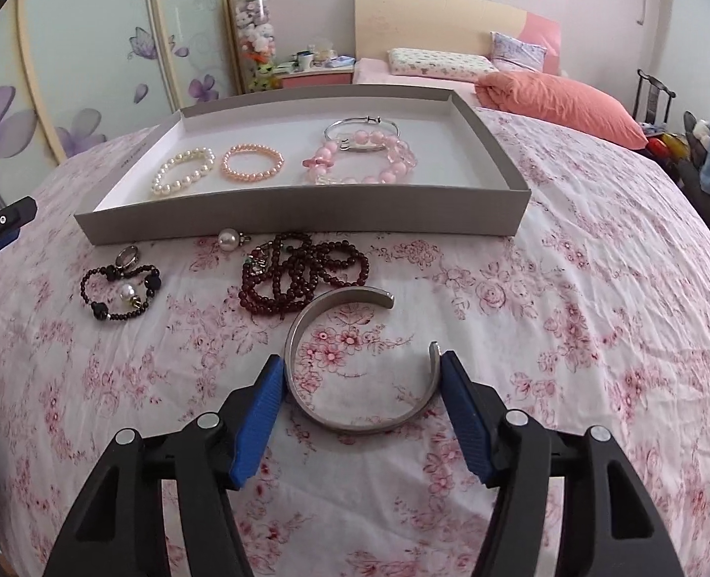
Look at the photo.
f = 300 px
Q1. I need to know which of the point at column 215, row 477 and the point at column 428, row 68 is farther from the camera.
A1. The point at column 428, row 68

Q2. how about the point at column 446, row 388, is it farther than 24 centimeters from the camera
Return a boolean.
A2. False

Q3. depth check: the point at column 240, row 67 beyond the point at column 352, row 276? Return a boolean.
A3. True

Q4. distance from camera to the point at column 338, row 95, in cm?
A4. 28.0 centimeters

Q5. Could you work out the distance between the point at column 215, row 477 and the point at column 352, row 276, in cm?
A5. 11.5 centimeters

Q6. Now find how far the point at column 428, row 68 is from the point at column 446, row 388. [cm]
A6. 176.9 centimeters

Q7. Quick one: depth of the point at column 451, row 419, in cm?
A7. 9.8 centimeters

